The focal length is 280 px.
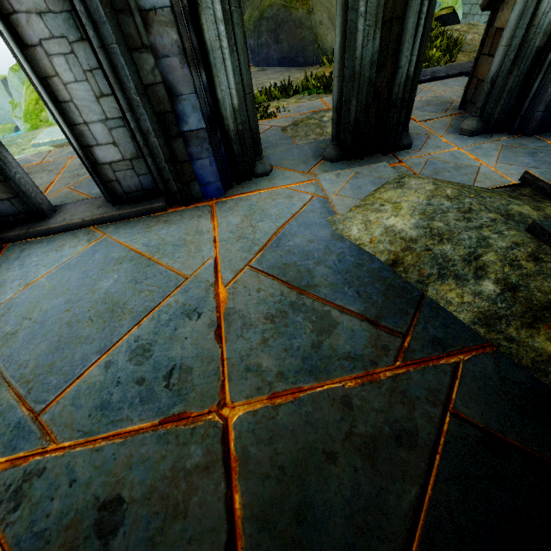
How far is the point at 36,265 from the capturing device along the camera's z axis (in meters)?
3.23

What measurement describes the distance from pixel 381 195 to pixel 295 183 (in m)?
1.17

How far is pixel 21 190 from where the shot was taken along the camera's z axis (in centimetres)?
334

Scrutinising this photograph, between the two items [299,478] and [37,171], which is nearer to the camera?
[299,478]

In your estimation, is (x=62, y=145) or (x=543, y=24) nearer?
(x=543, y=24)

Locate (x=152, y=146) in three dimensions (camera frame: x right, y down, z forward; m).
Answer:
(-1.43, -1.50, 3.22)

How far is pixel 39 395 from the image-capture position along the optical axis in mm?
2131

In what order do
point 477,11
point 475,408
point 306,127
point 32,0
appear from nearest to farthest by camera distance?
1. point 475,408
2. point 32,0
3. point 306,127
4. point 477,11

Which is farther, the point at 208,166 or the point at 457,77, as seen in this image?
the point at 457,77

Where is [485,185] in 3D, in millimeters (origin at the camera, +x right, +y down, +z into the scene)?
(2552, -1091, 3340)

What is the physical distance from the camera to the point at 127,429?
6.21 feet

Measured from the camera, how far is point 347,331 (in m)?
2.21

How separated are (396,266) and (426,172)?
75.4 inches

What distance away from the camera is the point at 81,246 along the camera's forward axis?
3.39 m

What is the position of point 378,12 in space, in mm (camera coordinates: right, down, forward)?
(1085, -2773, 2904)

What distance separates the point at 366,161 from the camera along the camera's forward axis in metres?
4.03

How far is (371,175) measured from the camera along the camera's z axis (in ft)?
12.3

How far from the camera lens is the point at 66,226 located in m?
3.56

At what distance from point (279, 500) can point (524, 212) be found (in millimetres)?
3103

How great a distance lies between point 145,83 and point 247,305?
2431 millimetres

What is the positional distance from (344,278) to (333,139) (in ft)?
8.01

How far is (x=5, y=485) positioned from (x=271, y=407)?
5.72 ft

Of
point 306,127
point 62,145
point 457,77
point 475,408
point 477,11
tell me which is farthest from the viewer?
point 477,11
